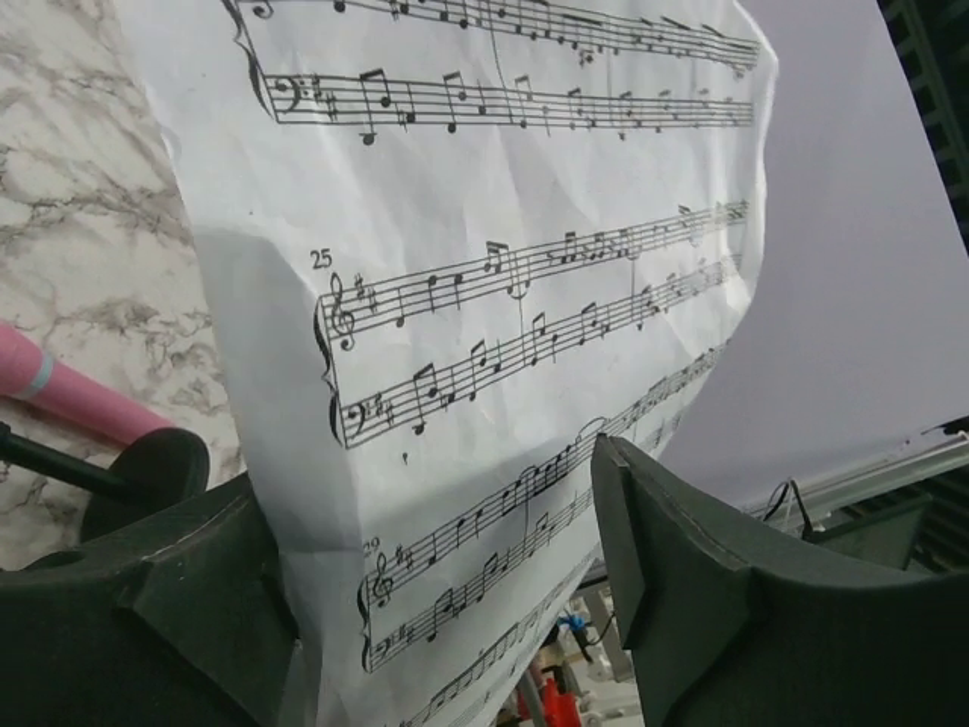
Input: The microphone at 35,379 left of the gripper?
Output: Yes
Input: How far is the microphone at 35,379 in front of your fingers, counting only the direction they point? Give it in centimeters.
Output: 17.0
